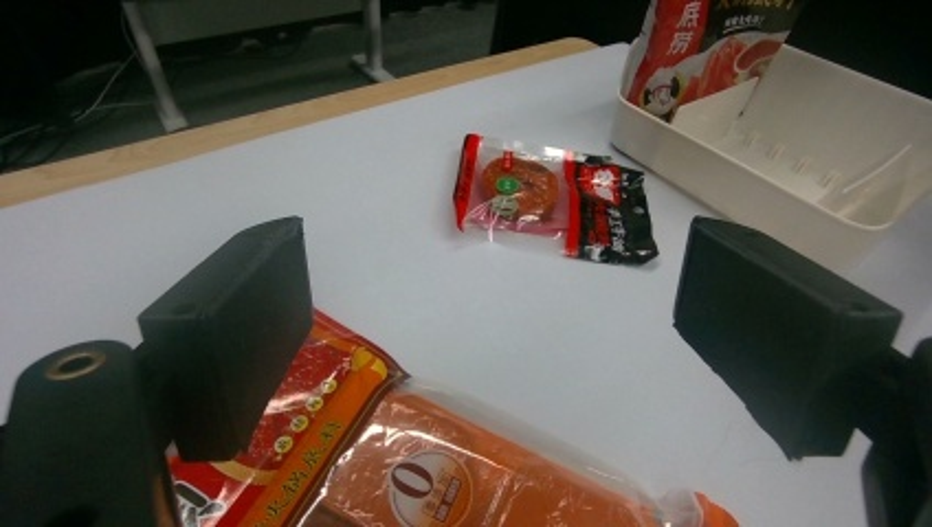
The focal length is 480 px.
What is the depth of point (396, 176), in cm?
38.8
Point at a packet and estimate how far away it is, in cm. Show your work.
Position in the image: (541, 192)
Edges: (455, 183), (650, 217)
Size in the image = √((650 − 455)² + (217 − 183)²) = 198 px
True size ≈ 15.3 cm
Depth = focal length × true size / size in the image = 480 × 15.3 / 198 = 37.1 cm
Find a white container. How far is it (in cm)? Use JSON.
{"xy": [796, 150], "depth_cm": 43.1}
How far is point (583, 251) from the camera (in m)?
0.340
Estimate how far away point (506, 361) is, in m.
0.276
